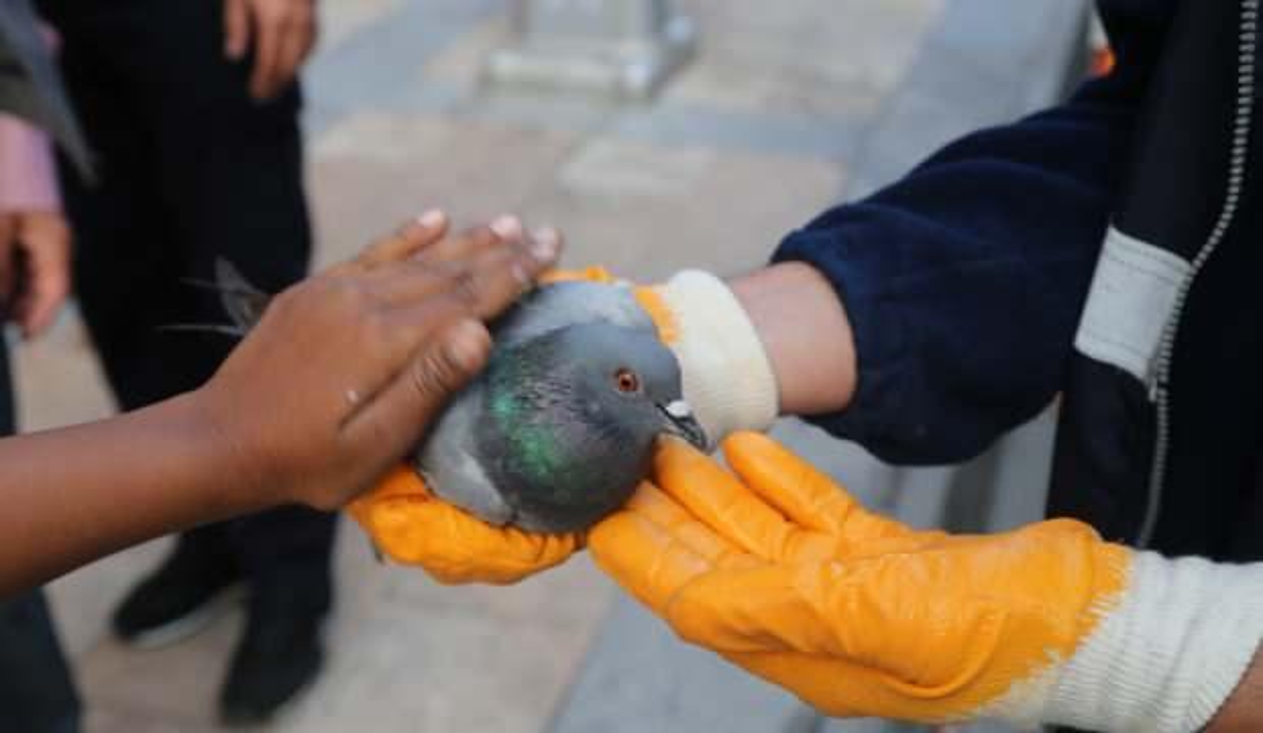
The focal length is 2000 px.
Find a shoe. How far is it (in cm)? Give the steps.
Location: (178, 599)
Endpoints: (117, 636), (235, 567)
Size in pixels = √((235 - 117)² + (636 - 567)²) = 137 px
Physical size ≈ 11.5 cm
Distance from the camera = focal length · physical size / size in pixels = 2000 · 11.5 / 137 = 167.9 cm
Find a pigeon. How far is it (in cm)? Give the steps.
Location: (542, 408)
Endpoints: (208, 326), (705, 436)
Size in pixels = √((705 - 208)² + (436 - 326)²) = 509 px
Physical size ≈ 24.9 cm
Distance from the camera = focal length · physical size / size in pixels = 2000 · 24.9 / 509 = 97.8 cm
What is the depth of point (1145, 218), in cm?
98.4
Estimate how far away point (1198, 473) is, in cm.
104.7
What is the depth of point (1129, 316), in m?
0.994
